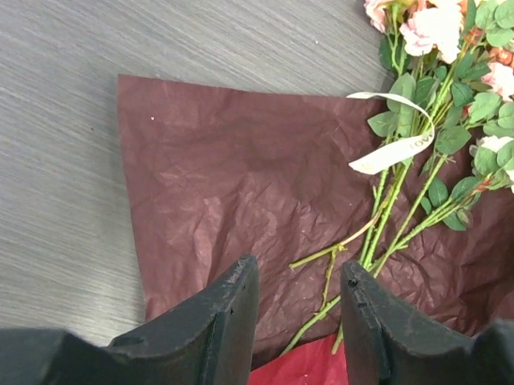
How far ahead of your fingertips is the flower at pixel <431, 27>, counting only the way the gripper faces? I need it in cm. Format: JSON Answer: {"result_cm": 37.7}
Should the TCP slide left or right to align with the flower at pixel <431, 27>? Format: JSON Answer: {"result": "right"}
